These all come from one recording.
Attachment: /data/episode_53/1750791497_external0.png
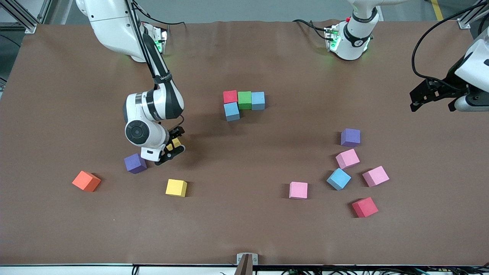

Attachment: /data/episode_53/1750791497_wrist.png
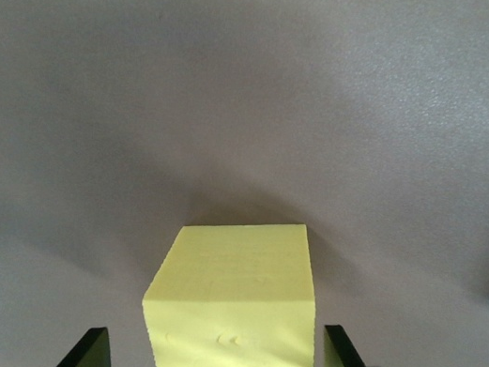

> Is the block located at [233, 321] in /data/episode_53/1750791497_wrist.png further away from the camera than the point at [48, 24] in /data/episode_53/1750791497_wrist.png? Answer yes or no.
No
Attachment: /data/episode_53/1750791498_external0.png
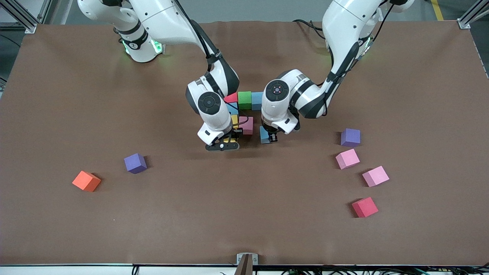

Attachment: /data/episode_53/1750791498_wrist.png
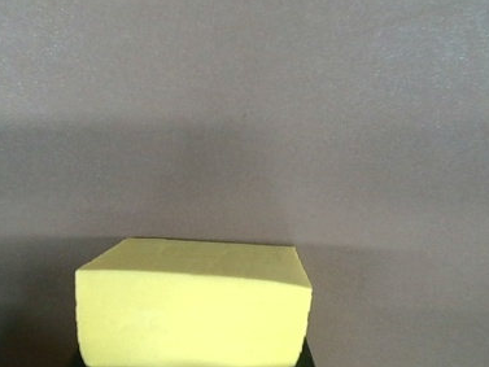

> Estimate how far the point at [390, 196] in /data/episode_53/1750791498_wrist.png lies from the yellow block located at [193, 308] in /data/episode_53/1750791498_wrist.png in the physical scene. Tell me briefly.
That's roughly 9.2 cm.
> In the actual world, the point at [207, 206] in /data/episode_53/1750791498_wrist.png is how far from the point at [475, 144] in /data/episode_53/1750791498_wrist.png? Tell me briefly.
My estimate is 9.9 cm.
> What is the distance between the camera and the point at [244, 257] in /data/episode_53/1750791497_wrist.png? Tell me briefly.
Around 15.2 cm.
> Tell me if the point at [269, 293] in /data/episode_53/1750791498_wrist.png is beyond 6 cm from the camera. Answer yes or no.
Yes
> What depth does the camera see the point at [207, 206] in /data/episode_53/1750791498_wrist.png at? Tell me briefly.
The depth is 18.7 cm.
